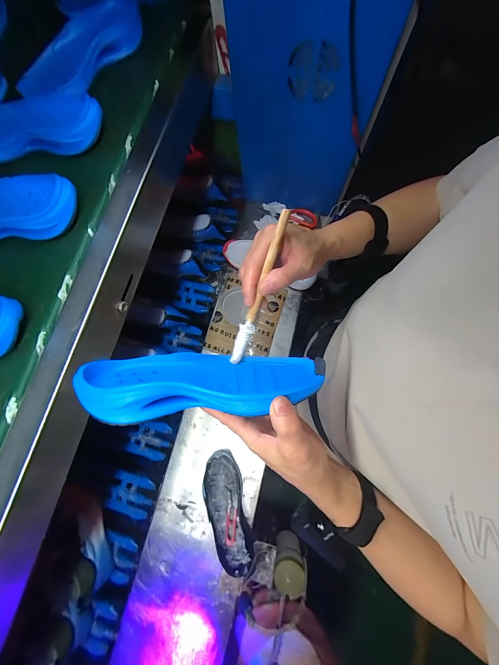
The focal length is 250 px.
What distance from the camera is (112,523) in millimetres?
649

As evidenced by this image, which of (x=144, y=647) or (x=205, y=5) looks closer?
(x=205, y=5)

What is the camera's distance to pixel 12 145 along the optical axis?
377mm

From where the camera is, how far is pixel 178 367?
29.5 cm

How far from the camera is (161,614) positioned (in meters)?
0.567

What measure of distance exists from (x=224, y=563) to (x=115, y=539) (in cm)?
30.3

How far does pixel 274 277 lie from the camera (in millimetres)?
270

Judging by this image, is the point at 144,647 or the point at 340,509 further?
the point at 144,647

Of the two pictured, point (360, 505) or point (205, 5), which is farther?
point (205, 5)

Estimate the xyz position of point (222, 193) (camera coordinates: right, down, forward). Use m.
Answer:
(-0.091, -0.475, 0.854)

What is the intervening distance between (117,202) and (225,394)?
33.6 centimetres

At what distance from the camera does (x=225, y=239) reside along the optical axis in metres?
0.820

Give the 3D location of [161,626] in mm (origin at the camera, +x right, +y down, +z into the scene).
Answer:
(-197, 660, 561)

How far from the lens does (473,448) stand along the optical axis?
0.559 feet

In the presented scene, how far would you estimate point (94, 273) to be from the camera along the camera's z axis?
0.335 meters

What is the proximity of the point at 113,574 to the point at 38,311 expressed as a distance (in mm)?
691

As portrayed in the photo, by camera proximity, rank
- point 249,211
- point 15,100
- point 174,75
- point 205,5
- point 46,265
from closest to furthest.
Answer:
point 46,265, point 15,100, point 205,5, point 174,75, point 249,211

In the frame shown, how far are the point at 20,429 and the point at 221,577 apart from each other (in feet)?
1.846

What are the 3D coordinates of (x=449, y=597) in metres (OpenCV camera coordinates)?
(0.204, 0.270, 0.254)

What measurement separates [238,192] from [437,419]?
931 mm

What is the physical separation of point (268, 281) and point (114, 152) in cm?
34.3

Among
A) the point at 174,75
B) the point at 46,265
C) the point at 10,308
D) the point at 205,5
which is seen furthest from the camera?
the point at 174,75

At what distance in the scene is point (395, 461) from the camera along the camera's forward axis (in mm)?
240
